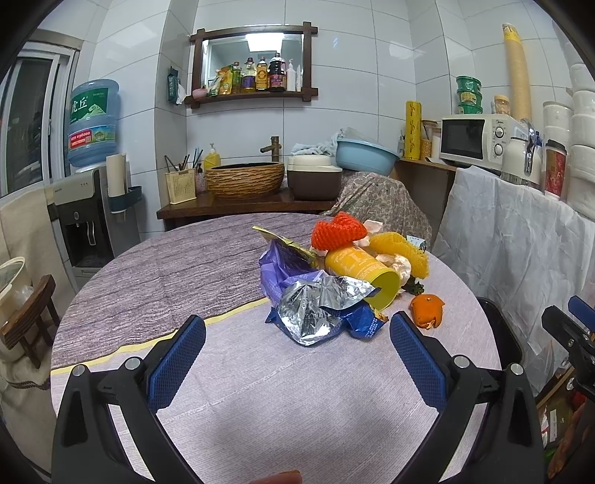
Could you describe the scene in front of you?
I'm facing a round table covered with a greyish cloth, with a pile of wrappers, a yellow container and some orange and yellow items on it. Behind it, against white-tiled walls, are a wicker basin, a blue tub and a mirror with bottles on its shelf. A water dispenser stands on the left and a microwave on the right.
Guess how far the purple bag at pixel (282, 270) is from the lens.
Around 13.0 inches
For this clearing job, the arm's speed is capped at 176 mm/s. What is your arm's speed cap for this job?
My arm's speed is capped at 176 mm/s.
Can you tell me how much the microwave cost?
No, its price isn't visible.
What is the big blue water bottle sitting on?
It is sitting on top of the water dispenser on the left.
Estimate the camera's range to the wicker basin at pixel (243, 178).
Around 34.9 inches
